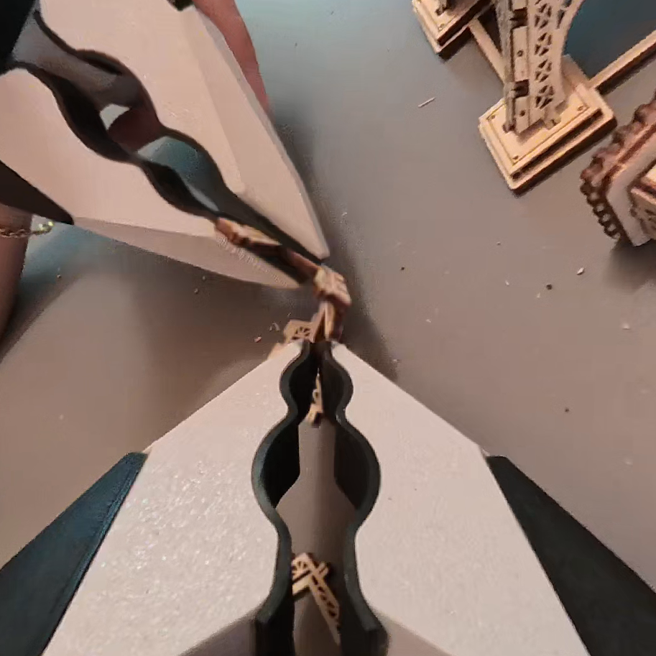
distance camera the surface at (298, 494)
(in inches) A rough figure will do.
6
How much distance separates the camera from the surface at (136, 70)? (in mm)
148
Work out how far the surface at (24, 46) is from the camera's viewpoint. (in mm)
176
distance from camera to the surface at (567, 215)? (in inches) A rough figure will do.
5
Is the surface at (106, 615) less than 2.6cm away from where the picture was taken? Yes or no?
no
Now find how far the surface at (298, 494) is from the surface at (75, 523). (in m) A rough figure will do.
0.09
